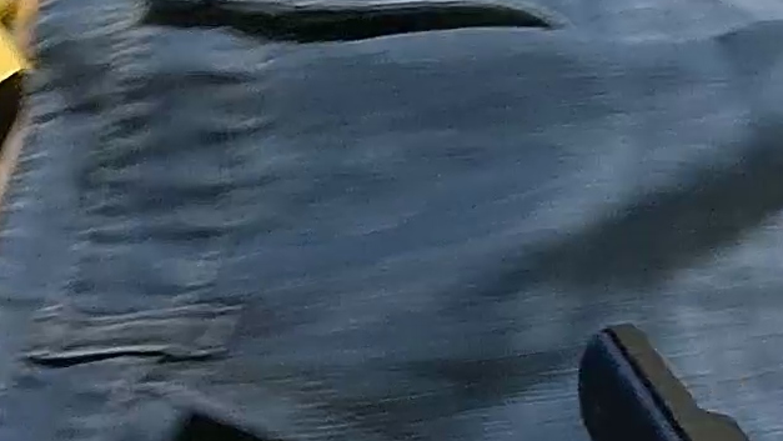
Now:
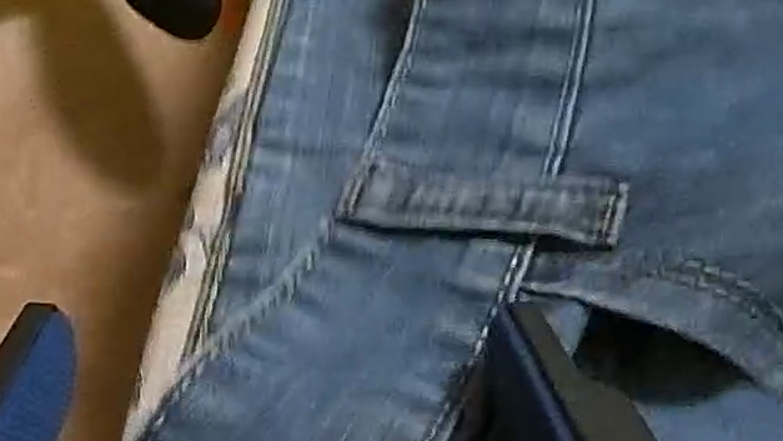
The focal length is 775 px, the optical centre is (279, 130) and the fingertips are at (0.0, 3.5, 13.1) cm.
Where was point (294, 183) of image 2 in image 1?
[2, 328]
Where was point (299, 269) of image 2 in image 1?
out of view
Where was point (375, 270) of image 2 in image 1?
[47, 394]
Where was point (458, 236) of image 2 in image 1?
[106, 360]
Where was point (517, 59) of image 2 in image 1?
[175, 215]
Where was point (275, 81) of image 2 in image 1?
out of view
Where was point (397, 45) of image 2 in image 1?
[90, 205]
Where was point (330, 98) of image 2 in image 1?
[38, 254]
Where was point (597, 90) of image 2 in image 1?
[249, 236]
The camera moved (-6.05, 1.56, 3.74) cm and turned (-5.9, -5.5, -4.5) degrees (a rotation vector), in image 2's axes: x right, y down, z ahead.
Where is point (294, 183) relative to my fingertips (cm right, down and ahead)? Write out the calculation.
In image 1: (2, 328)
Lens distortion: too large to triangulate
Depth by eye ≈ 15.9 cm
Right of the camera = (x − centre x) × depth / focal length = (294 − 279) × 15.9 / 775 = 0.3 cm
Down from the camera = (y − centre y) × depth / focal length = (183 − 130) × 15.9 / 775 = 1.1 cm
Offset = (right, down, depth) − fingertips = (0.3, 1.1, 15.9) − (0.0, 3.5, 13.1) = (0.3, -2.4, 2.8) cm
Between the fingers? no
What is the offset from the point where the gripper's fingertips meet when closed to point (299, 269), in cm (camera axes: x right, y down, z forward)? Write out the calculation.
In image 1: out of view, so can't triangulate
Depth by eye ≈ 14.2 cm
Right of the camera = (x − centre x) × depth / focal length = (299 − 279) × 14.2 / 775 = 0.4 cm
Down from the camera = (y − centre y) × depth / focal length = (269 − 130) × 14.2 / 775 = 2.5 cm
Offset = (right, down, depth) − fingertips = (0.4, 2.5, 14.2) − (0.0, 3.5, 13.1) = (0.4, -1.0, 1.1) cm
Between the fingers? maybe
